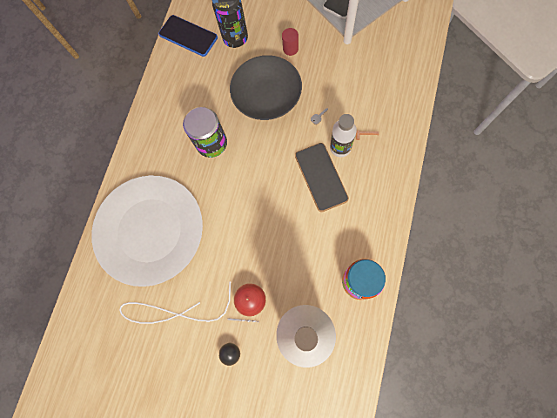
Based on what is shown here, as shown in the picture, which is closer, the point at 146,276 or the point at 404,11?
the point at 146,276

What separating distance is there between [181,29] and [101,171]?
1.09m

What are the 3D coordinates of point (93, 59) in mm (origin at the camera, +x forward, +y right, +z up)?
(2033, -944, 762)

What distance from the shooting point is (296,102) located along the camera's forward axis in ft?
2.94

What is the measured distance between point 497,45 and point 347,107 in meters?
0.84

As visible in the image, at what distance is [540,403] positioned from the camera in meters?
1.52

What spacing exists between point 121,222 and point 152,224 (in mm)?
72

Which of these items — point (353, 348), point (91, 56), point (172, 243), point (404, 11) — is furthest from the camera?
point (91, 56)

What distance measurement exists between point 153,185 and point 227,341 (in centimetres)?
37.7

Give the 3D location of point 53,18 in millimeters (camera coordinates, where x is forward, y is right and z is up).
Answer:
(2112, -1192, 1008)

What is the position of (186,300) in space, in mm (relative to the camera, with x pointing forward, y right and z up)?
(840, -193, -193)

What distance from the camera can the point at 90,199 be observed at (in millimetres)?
1844

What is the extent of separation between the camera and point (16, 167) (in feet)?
6.26

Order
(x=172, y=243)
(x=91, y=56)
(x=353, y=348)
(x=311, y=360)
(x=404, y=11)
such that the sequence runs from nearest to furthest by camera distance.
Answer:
1. (x=311, y=360)
2. (x=353, y=348)
3. (x=172, y=243)
4. (x=404, y=11)
5. (x=91, y=56)

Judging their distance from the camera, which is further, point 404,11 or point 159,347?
point 404,11

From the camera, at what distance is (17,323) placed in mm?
1723

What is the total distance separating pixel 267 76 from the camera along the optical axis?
953mm

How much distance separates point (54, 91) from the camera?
200.1cm

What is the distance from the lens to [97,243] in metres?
0.87

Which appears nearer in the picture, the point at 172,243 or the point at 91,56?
the point at 172,243

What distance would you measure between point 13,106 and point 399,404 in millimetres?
2247

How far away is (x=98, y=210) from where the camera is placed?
88.3cm

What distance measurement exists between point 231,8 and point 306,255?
21.88 inches
